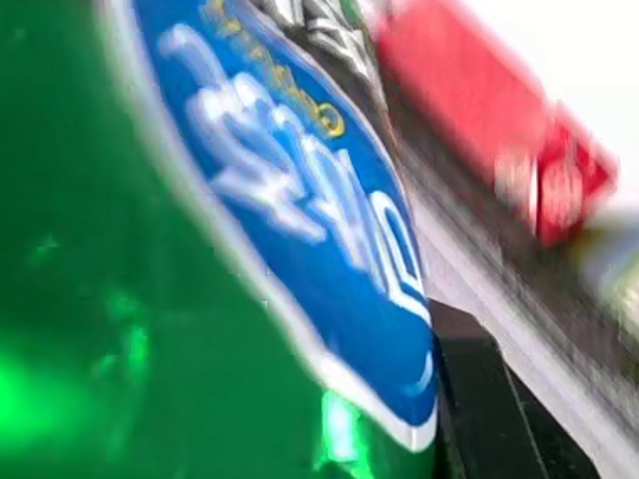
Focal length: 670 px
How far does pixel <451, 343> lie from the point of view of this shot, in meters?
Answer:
around 0.077 meters
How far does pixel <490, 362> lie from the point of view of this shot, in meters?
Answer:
around 0.076 meters
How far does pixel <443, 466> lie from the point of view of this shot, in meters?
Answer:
around 0.065 meters
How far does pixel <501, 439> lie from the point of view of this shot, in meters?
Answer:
around 0.067 meters
